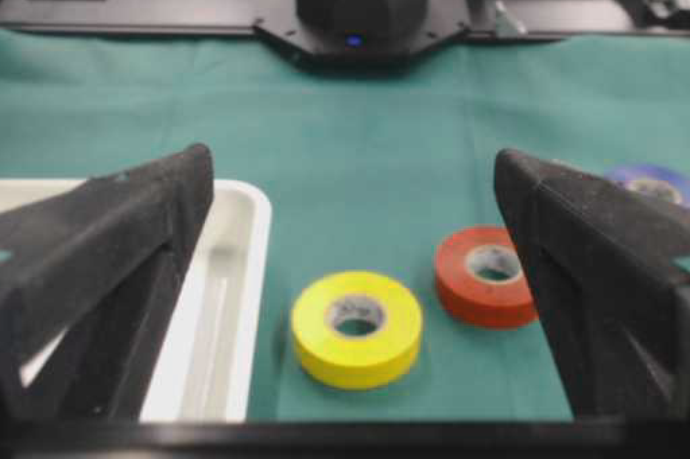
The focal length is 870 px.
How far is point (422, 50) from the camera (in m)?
0.775
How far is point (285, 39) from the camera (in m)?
0.781
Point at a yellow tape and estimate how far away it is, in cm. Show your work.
Position in the image: (347, 304)
Endpoints: (293, 329), (421, 329)
Size in pixels = 421 − 293 = 128 px
Physical size ≈ 7.3 cm
Depth = focal length × physical size ÷ size in pixels = 870 × 7.3 ÷ 128 = 49.6 cm
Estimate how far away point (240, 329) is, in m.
0.465
